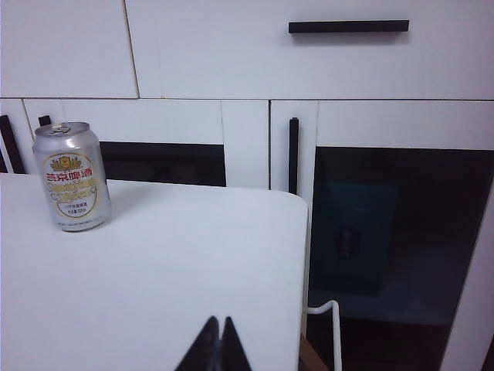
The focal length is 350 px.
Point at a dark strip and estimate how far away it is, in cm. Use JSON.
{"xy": [400, 25], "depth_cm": 43.5}
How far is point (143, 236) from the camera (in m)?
0.397
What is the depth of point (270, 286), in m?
0.316
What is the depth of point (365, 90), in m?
0.484
